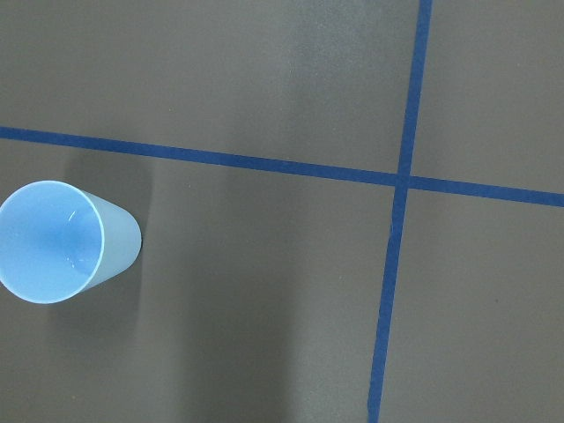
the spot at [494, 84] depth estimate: 13 inches
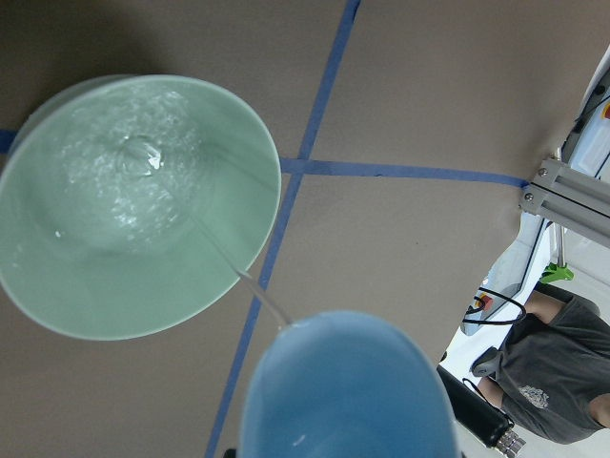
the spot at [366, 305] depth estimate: 17 inches
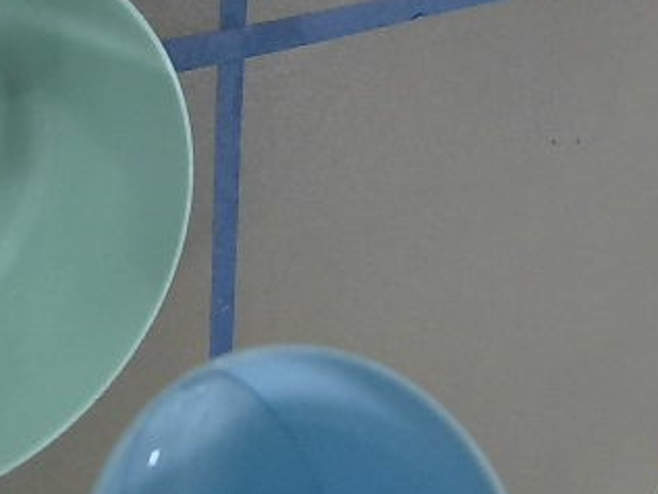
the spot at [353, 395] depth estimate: 8 inches
